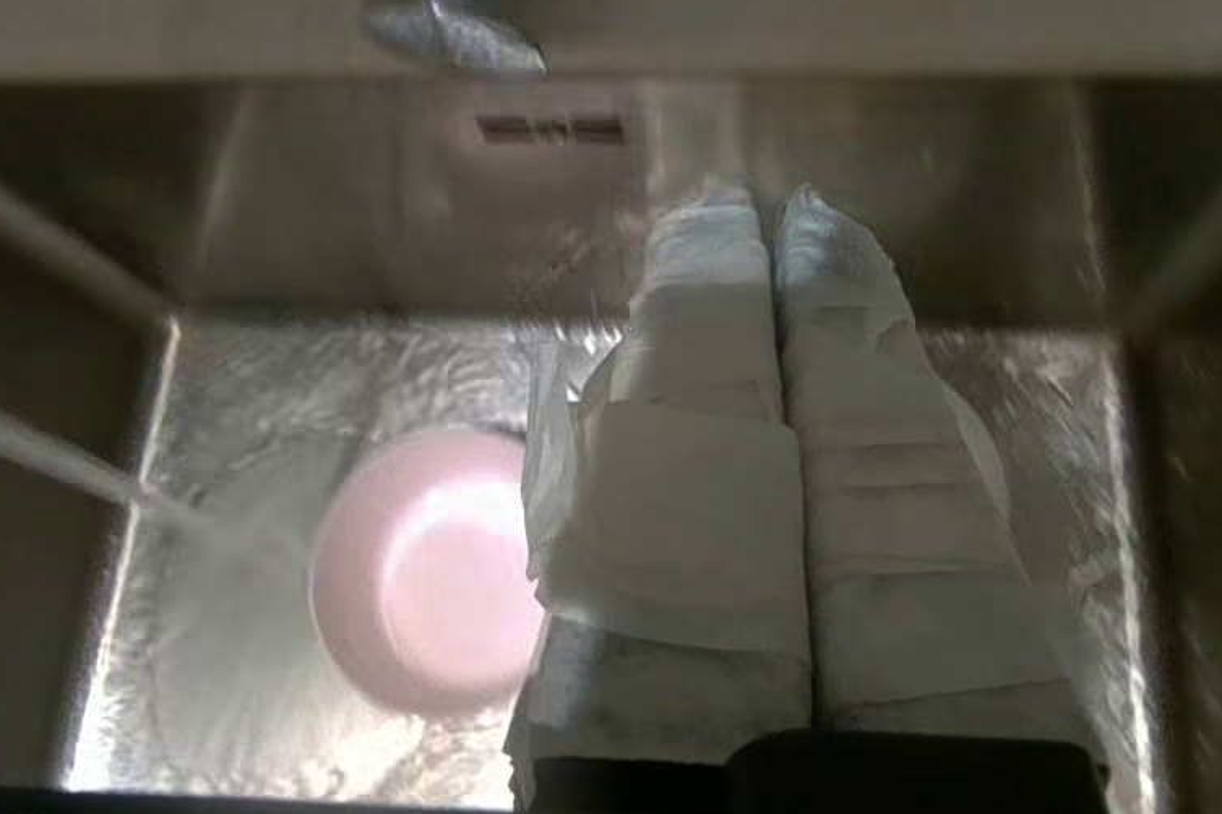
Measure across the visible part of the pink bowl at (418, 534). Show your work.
Actual size ≈ 12.0 cm
Edge pixels: (409, 435), (435, 718)
Size in the image = √((435 - 409)² + (718 - 435)²) = 284 px
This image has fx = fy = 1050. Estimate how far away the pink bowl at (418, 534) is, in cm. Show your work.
Depth = focal length · actual size / size in the image = 1050 · 12.0 / 284 = 44.4 cm
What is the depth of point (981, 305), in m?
0.466
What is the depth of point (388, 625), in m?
0.460
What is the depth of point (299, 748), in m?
0.471
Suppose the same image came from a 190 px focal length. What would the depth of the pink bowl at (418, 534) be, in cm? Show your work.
Depth = focal length · actual size / size in the image = 190 · 12.0 / 284 = 8.0 cm
